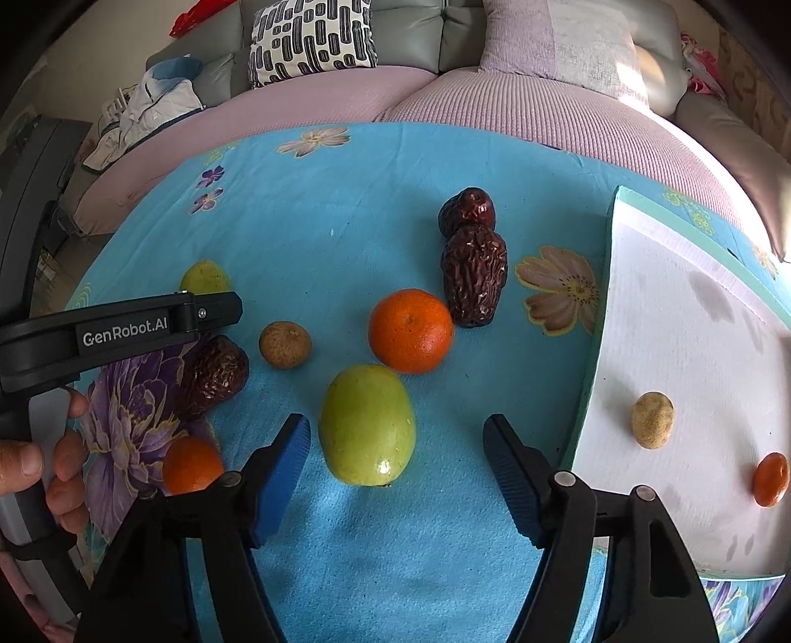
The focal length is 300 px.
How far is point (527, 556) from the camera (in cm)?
9.5
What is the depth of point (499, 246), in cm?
14.5
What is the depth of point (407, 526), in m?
0.109
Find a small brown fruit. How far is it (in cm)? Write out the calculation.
Pixel: (284, 344)
Edge pixels: (285, 321), (285, 369)
Apparent size = 369 - 321 = 48 px
Real size ~ 2.4 cm
Depth = focal length * real size / apparent size = 300 * 2.4 / 48 = 15.0 cm
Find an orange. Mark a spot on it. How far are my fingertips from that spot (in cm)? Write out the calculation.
Where the fingertips would meet: at (396, 423), depth ~ 12.9 cm
Orange: at (410, 327), depth ~ 12.6 cm
Forward = object depth - fingertip depth = 12.6 - 12.9 = -0.3 cm
Right of the fingertips ~ 0.6 cm
Down from the fingertips ~ -4.2 cm
Straight-line distance = sqrt(forward**2 + right**2 + down**2) = sqrt((-0.3)**2 + 0.6**2 + (-4.2)**2) = 4.3 cm
